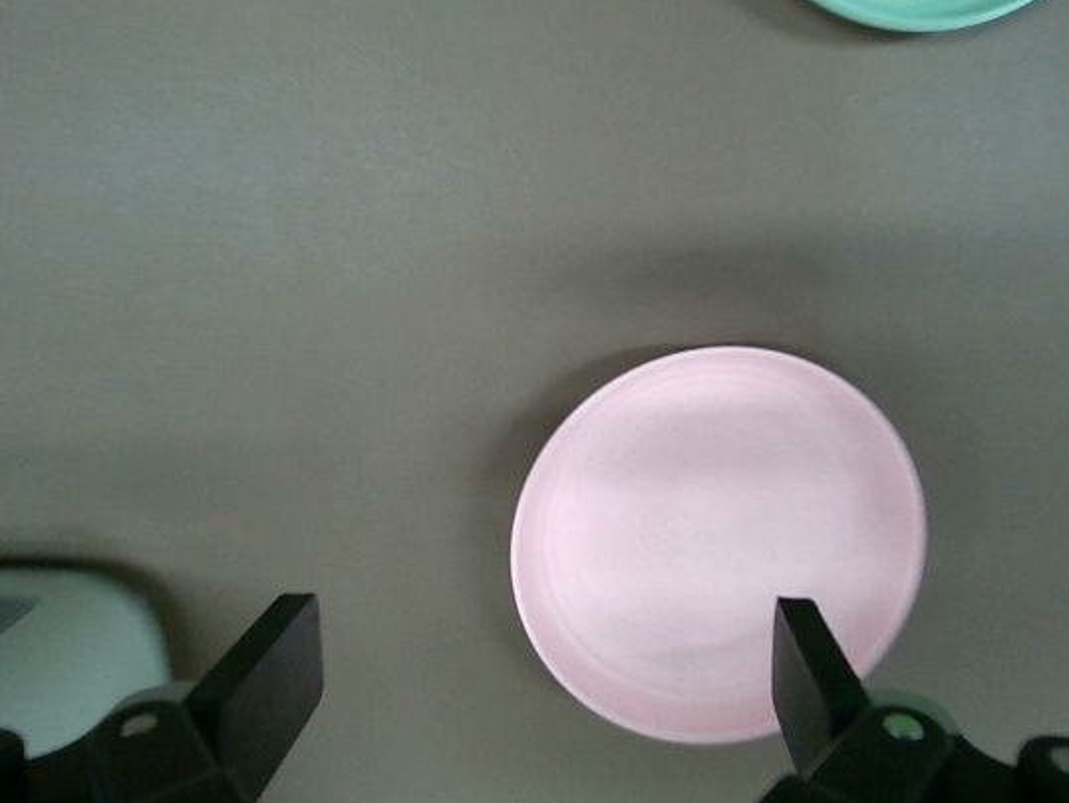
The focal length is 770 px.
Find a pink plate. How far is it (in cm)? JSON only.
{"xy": [728, 481], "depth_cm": 38.1}
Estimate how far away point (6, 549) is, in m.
0.368
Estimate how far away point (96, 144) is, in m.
0.336
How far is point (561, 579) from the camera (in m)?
0.381
